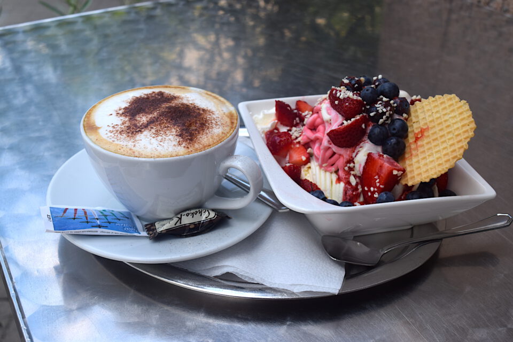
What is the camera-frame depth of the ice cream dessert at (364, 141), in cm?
50.6
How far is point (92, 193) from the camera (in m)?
0.452
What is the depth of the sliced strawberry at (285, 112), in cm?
55.7
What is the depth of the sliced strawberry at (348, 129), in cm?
50.4
